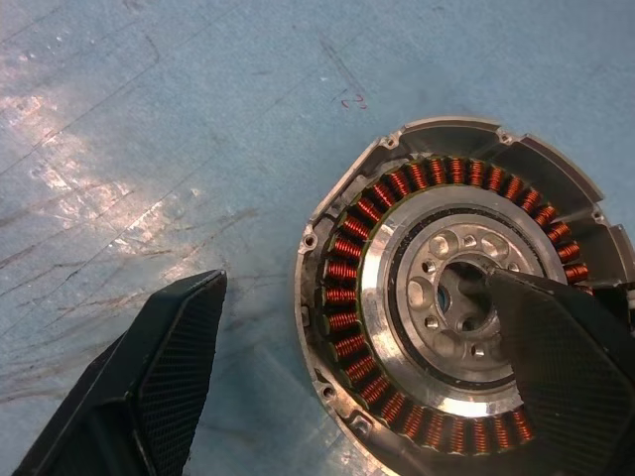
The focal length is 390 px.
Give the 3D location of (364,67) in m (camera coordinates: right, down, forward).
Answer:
(0.020, -0.066, 0.149)

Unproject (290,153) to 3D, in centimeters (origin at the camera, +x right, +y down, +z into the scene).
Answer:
(-0.8, -2.9, 13.4)

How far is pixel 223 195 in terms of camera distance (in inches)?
4.95

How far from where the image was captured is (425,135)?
11.3cm

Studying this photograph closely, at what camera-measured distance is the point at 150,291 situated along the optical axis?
114 mm

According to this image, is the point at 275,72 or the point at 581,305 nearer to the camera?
the point at 581,305

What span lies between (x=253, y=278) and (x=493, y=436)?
0.078 meters

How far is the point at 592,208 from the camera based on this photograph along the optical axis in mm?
122

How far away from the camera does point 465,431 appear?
10.0cm

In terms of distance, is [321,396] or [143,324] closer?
[143,324]

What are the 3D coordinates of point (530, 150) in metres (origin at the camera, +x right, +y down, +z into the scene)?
(0.065, -0.027, 0.116)

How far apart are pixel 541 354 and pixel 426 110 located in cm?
10.5

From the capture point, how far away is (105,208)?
116 millimetres

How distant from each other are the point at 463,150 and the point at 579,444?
0.081 metres

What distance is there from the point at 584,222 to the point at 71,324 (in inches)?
6.19

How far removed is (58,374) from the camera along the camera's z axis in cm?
10.4

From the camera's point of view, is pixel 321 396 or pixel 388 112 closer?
pixel 321 396

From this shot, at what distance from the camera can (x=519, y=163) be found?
120mm

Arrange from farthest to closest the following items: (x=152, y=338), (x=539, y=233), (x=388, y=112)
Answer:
1. (x=388, y=112)
2. (x=539, y=233)
3. (x=152, y=338)

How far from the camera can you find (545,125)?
6.59 inches

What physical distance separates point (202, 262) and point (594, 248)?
0.403 feet

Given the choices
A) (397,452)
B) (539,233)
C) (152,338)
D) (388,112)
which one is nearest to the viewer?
(152,338)

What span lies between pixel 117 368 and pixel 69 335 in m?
0.060
